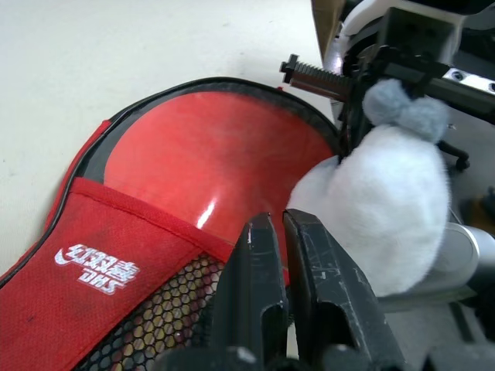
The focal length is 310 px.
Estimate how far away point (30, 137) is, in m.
0.185
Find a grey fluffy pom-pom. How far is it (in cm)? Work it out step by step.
Pixel: (387, 106)
Opposite edges: (364, 96), (448, 121)
Size in pixels = sqrt((448 - 364)^2 + (121 - 96)^2) = 88 px
Physical size: about 3.3 cm
Distance = focal length * physical size / size in pixels = 310 * 3.3 / 88 = 11.6 cm
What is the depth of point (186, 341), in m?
0.119
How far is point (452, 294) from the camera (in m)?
0.247
